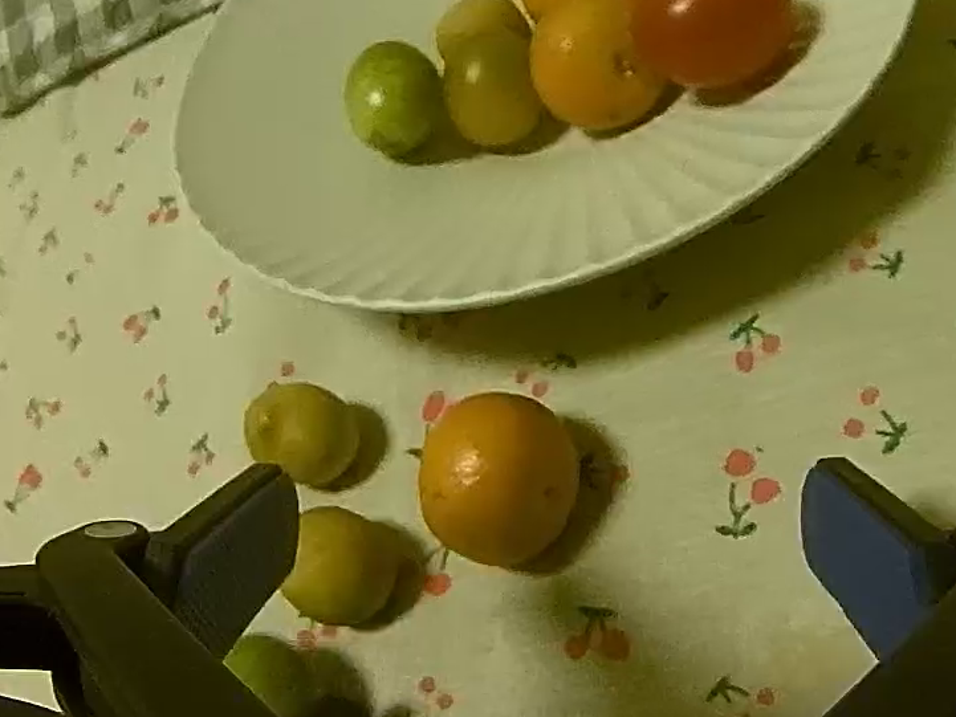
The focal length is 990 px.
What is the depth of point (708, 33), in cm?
21.6
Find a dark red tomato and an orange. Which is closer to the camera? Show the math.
Dark red tomato: at (717, 8), depth ≈ 21.4 cm
Orange: at (496, 463), depth ≈ 18.4 cm
Compare the depths: 18.4 < 21.4
Closer to the camera: orange
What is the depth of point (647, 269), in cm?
22.9
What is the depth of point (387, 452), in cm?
22.6
